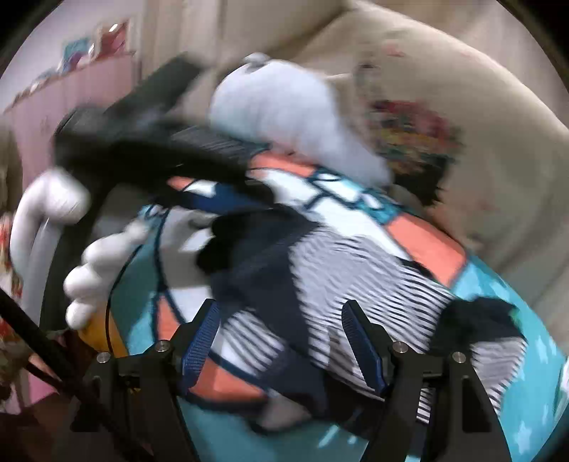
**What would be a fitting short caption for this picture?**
Robot grippers reaching for striped clothing

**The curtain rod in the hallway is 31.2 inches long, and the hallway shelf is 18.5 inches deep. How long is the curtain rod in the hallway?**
The curtain rod in the hallway is 31.2 inches long.

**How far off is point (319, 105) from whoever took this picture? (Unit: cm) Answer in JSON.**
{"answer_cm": 30.2}

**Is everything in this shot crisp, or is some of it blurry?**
Much of it is blurry, including the gripper at the left and the clothing.

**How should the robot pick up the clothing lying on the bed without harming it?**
Pinch a fold gently and lift slowly

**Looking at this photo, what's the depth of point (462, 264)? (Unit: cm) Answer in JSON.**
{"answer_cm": 22.6}

